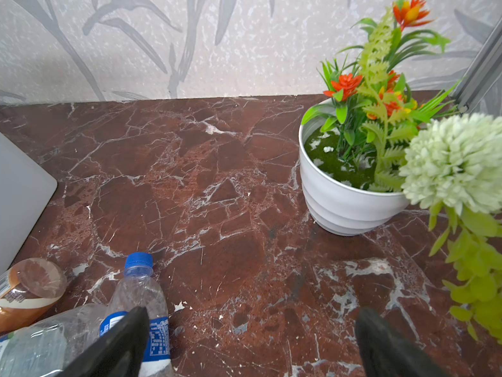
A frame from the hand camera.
To stop the blue-capped bottle at <138, 291> from being pushed sideways into the white flowerpot, which side of the blue-capped bottle at <138, 291> should a stopper go on, left or right, as the camera sees it?
right

If the arm is centered on the white flowerpot and needs to be centered on the blue-capped bottle at <138, 291>, does it move right or left in the camera view?
left

Reading the image line by line, starting at the top like a page of text, which of the blue-capped bottle at <138, 291> or the white flowerpot comes earlier?
the white flowerpot

Turn the image upside down: which of the blue-capped bottle at <138, 291> or the white flowerpot would now appear higher?
the blue-capped bottle

